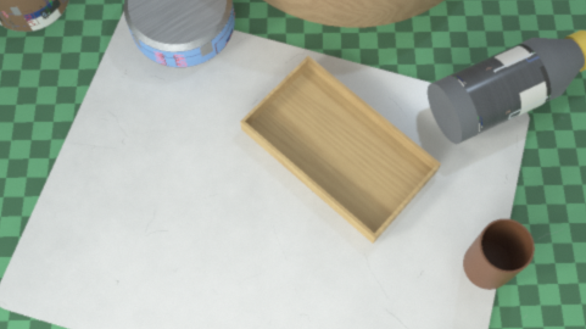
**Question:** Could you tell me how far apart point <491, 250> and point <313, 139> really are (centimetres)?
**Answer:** 16

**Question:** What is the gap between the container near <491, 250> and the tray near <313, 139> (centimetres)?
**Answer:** 5

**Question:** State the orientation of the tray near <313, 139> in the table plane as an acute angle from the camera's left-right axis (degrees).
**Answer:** 43

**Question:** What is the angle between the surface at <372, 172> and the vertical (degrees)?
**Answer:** 90

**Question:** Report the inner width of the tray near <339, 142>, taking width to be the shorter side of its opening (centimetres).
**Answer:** 7

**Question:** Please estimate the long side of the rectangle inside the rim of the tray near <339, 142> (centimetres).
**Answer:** 13

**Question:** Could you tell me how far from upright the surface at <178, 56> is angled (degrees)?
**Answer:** 1

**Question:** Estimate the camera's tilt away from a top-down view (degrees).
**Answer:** 20

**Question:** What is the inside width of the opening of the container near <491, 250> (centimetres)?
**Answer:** 3

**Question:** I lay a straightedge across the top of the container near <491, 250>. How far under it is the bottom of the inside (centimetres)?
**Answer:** 6

